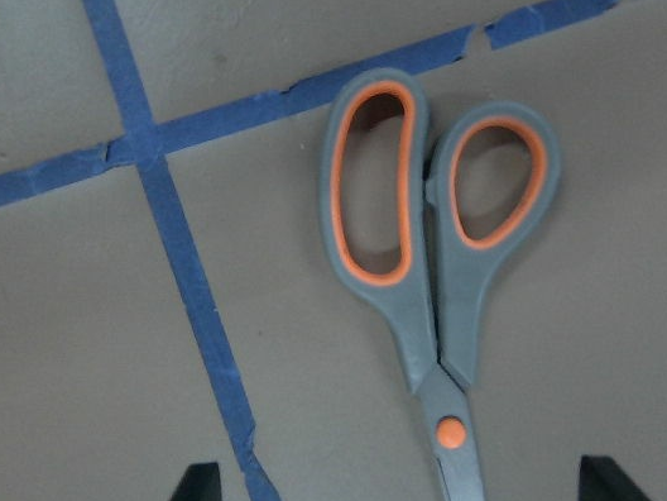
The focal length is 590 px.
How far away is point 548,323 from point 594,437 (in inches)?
1.73

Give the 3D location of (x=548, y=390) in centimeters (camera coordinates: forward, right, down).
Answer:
(20.1, 7.5, 4.9)

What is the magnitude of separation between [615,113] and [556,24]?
1.40 inches

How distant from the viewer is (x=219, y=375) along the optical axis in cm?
20.1

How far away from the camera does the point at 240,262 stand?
199mm

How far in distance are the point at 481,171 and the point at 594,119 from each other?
4.2cm

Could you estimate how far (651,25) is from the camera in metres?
0.194

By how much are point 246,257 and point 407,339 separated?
60 mm

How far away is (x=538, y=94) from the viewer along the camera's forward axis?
195 millimetres

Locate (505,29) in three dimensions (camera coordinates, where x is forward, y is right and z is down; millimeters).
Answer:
(194, 57, -73)

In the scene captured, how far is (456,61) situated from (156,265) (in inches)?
4.77

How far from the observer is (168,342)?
7.89 inches

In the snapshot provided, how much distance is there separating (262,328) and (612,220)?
0.409 feet

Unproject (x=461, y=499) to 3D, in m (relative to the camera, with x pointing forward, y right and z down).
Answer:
(0.200, 0.044, 0.086)

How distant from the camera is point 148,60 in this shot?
0.641 ft

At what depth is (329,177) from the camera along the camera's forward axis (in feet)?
0.630

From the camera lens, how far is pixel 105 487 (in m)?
0.203

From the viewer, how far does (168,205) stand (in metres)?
0.198
